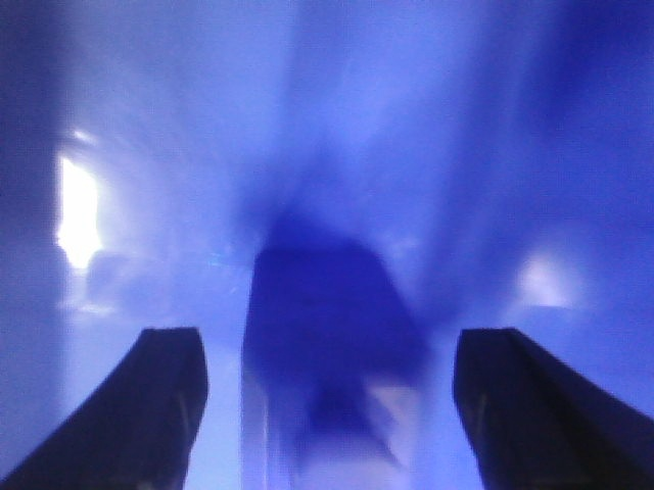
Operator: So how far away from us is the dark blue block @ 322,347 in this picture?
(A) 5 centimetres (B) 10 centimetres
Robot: B
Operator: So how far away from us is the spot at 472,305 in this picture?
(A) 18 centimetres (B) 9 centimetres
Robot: A
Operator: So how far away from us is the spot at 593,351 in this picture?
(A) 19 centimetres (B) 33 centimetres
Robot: A
